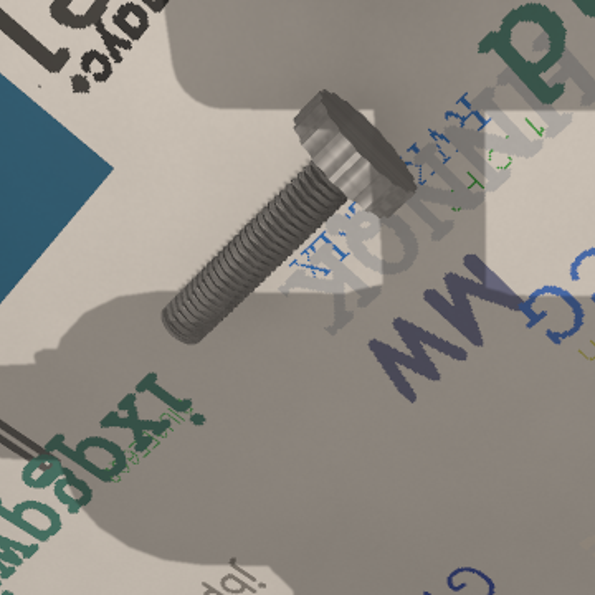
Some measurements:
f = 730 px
Operator: In the wrist camera image, what side-to-side and up-down translation aligns the tool tip with the bolt near (296, 212) in meters?
Robot: 0.012 m left and 0.034 m up.
Operator: What horizontal-and-vertical displacement aligns the gripper with the spot at (554, 298) in meters?
Robot: 0.029 m right and 0.014 m up.
Operator: Estimate how far the spot at (511, 399) sits to the left or right of the gripper tips. In meters, please.
Robot: 0.024 m right.
Operator: What distance along the pointing axis separates the jaws from the bolt near (296, 212) in meters?
Robot: 0.028 m.
